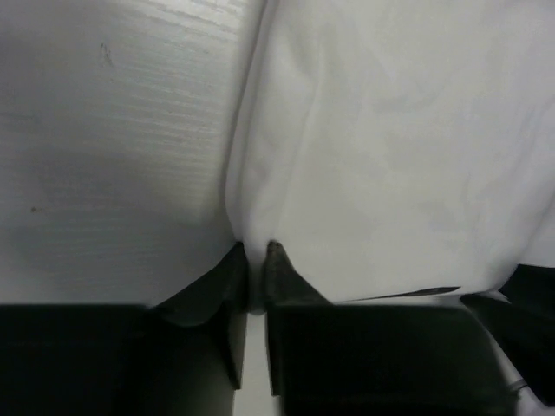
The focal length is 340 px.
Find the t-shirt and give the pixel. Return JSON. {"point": [390, 156]}
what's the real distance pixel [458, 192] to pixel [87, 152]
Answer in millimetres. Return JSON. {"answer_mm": 193}
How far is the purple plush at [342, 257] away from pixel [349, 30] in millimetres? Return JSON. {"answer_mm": null}
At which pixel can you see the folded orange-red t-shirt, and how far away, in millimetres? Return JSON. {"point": null, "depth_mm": null}
